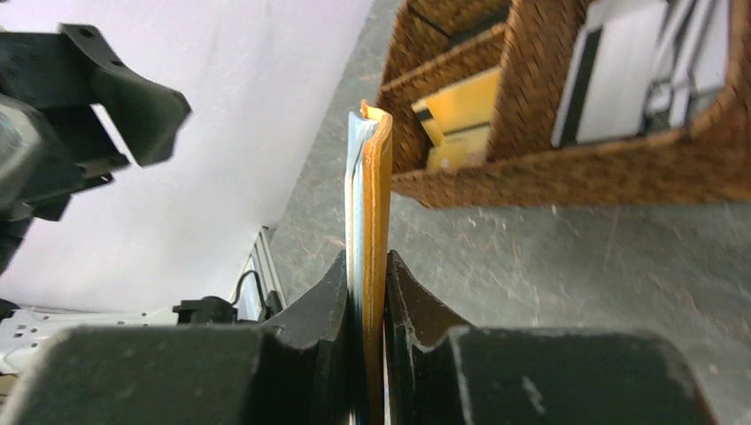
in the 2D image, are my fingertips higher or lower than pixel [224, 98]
lower
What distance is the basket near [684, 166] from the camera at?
approx. 6.4 inches
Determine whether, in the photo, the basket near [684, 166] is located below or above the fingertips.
above
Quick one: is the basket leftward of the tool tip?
nope
